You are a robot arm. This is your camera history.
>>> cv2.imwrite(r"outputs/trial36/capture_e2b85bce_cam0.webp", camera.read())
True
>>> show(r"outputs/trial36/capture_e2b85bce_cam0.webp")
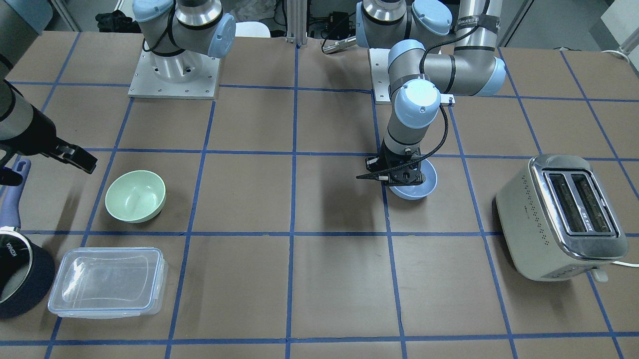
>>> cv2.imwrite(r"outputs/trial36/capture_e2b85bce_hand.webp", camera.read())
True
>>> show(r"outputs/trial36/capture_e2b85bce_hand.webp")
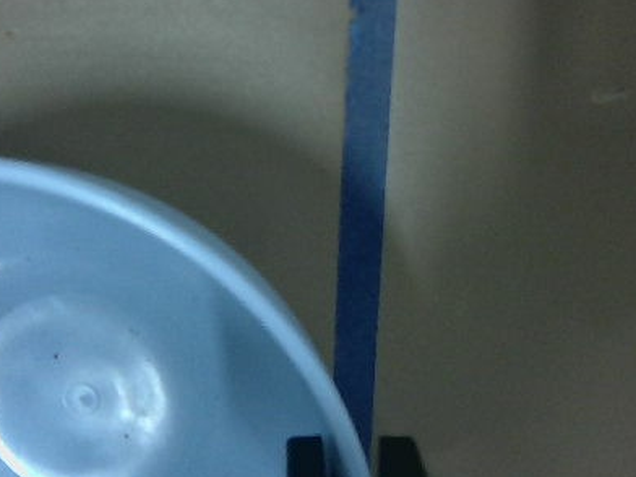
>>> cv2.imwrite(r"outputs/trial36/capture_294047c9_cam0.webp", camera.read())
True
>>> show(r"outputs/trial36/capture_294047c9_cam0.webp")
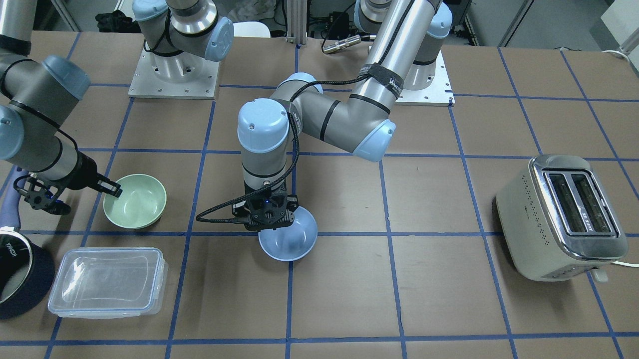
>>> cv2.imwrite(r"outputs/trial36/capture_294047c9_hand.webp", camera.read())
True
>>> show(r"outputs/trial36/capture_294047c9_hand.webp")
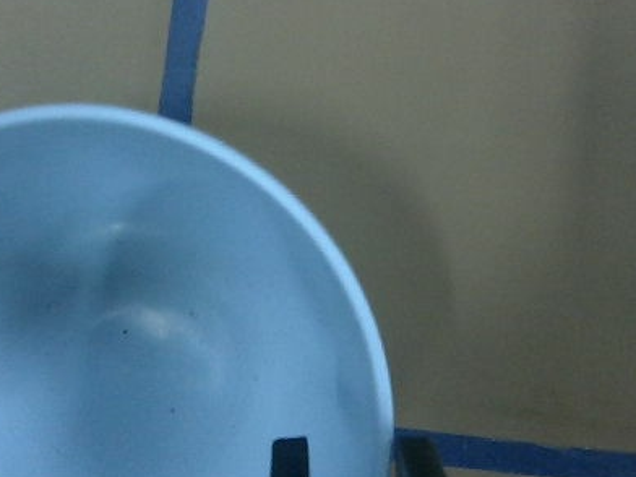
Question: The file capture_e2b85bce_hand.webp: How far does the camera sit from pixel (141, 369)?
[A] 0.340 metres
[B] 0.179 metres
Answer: [B] 0.179 metres

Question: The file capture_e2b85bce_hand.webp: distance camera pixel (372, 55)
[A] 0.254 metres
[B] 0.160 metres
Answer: [B] 0.160 metres

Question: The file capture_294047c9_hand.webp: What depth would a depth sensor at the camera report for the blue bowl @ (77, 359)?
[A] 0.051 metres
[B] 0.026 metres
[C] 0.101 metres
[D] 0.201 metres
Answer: [D] 0.201 metres

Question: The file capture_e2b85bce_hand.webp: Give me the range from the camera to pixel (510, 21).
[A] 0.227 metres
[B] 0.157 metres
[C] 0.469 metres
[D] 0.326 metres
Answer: [B] 0.157 metres

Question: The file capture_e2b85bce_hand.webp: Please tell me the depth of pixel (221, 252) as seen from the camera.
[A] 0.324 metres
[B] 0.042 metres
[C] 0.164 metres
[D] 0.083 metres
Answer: [C] 0.164 metres

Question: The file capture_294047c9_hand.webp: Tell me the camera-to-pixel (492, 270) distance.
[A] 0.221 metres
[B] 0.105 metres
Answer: [A] 0.221 metres

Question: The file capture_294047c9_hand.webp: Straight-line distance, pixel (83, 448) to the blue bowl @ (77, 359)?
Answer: 0.024 metres

